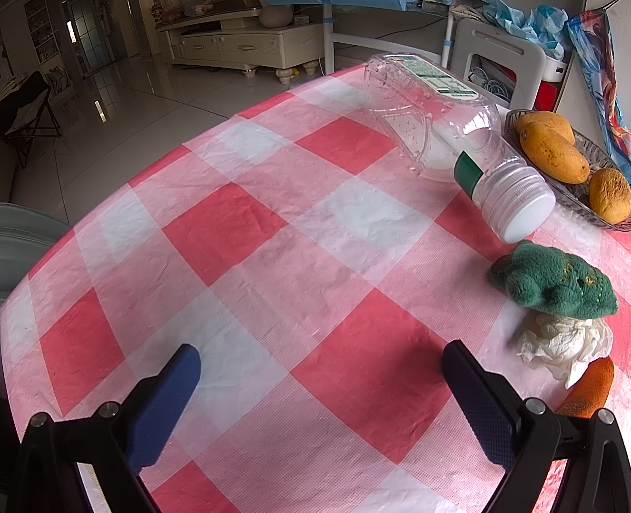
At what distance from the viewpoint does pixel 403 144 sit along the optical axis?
0.20 metres

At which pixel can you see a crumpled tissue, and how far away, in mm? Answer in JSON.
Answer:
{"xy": [565, 342], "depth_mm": 91}

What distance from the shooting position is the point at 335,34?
1114mm

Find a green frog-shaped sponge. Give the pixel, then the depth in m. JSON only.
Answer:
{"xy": [555, 285], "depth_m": 0.093}

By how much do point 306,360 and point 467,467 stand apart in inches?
3.20

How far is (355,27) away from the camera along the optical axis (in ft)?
3.78

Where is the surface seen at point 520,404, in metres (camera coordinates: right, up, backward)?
(0.061, -0.043, -0.062)

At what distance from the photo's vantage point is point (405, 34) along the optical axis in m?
1.02

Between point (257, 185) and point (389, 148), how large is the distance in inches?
3.84

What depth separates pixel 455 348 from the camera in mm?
99

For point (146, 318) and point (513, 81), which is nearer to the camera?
point (146, 318)

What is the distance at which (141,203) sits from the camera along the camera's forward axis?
6.85 inches

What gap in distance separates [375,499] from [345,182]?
0.17 meters

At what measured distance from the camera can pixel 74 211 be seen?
36.61 inches

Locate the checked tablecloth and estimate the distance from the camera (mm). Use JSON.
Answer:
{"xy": [274, 256], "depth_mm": 144}

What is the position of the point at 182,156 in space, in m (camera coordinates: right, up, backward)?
(-0.103, 0.078, -0.202)

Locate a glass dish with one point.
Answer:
[629, 221]

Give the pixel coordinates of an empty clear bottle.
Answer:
(441,128)

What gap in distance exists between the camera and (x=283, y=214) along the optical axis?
0.529 ft

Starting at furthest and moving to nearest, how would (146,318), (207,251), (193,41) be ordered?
1. (193,41)
2. (207,251)
3. (146,318)

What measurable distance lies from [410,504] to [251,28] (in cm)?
177.0

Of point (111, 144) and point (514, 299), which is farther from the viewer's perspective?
point (111, 144)
